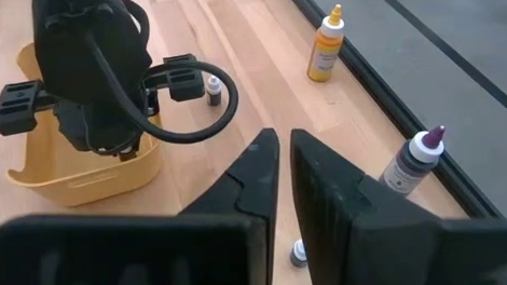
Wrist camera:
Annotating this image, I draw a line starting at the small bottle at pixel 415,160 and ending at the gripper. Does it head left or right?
left
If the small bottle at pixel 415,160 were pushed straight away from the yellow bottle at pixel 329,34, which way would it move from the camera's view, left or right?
right
